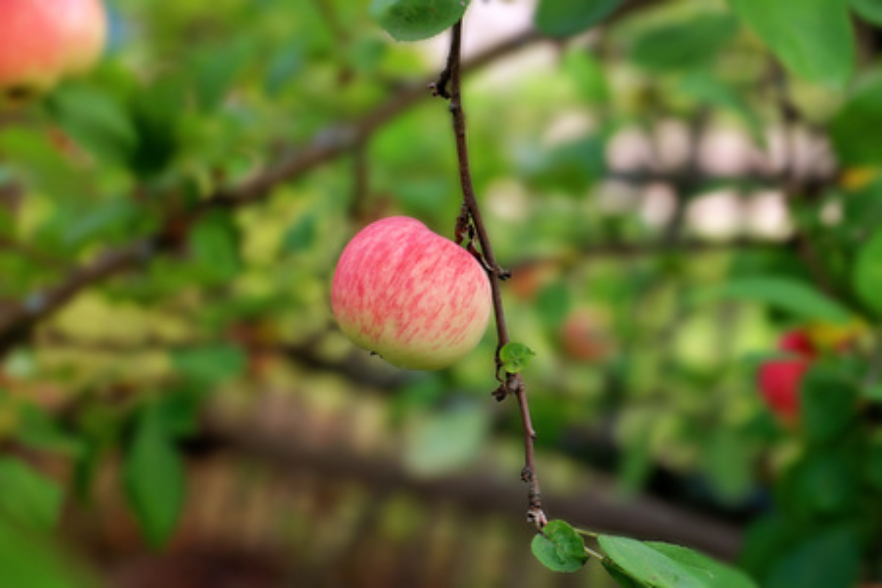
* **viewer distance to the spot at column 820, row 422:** 79.4 centimeters
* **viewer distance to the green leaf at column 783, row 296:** 76.3 centimeters
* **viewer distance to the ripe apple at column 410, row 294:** 56.2 centimeters
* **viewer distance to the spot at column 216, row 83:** 93.4 centimeters
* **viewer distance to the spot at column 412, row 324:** 55.9 centimeters
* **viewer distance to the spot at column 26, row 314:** 98.6 centimeters
